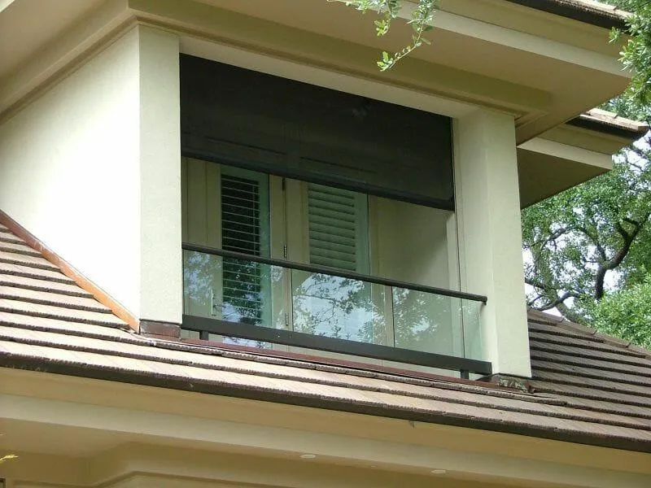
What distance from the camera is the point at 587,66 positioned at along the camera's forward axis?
9.71 m

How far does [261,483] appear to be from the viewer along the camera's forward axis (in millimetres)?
7652

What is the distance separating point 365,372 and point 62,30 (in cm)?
333

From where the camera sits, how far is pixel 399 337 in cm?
927

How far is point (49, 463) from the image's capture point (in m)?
7.55

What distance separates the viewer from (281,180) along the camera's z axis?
984 centimetres

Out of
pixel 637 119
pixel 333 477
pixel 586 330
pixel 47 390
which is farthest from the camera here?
pixel 637 119

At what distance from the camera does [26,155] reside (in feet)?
31.8

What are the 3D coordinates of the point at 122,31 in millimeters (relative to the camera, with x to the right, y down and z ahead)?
(-1404, -1472, 8680)

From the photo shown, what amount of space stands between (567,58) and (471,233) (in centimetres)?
154

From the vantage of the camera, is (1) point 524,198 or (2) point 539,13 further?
(1) point 524,198

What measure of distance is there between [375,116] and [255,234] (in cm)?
142

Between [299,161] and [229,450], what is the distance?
2797mm

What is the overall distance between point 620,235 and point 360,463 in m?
18.3

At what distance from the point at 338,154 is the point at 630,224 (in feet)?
52.5

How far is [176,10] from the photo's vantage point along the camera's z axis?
8617mm

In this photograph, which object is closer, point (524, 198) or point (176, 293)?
point (176, 293)

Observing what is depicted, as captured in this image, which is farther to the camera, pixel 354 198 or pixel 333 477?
pixel 354 198

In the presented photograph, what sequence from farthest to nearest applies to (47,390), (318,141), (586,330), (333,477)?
(586,330) → (318,141) → (333,477) → (47,390)

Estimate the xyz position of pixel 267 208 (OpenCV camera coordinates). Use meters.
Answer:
(-0.45, -0.27, 9.65)

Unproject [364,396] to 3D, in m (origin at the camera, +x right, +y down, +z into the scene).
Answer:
(0.24, 0.91, 7.50)

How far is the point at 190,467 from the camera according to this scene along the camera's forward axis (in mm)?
7379

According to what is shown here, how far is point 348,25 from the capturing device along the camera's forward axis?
9062mm
